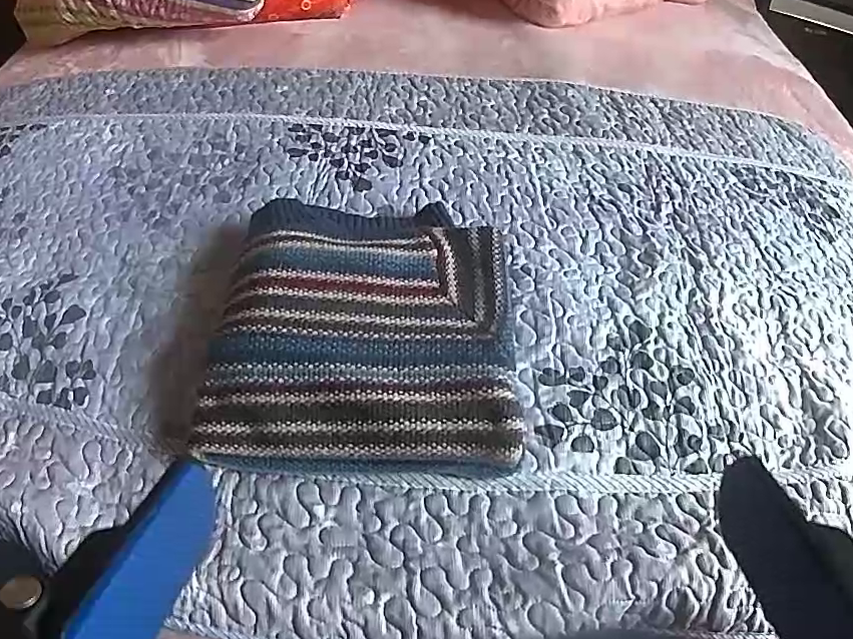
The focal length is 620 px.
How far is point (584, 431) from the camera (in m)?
0.496
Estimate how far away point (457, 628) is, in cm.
37.5
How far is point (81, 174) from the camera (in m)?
0.674
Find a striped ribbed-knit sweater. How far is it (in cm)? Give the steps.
Position in the image: (361, 341)
Edges: (215, 333), (509, 340)
Apparent size = √((509 - 215)² + (340 - 333)²) = 294 px
Physical size ≈ 23.7 cm
Distance from the camera = focal length × physical size / apparent size = 620 × 23.7 / 294 = 50.0 cm
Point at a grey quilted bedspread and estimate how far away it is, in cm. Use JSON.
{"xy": [10, 318], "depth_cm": 51.3}
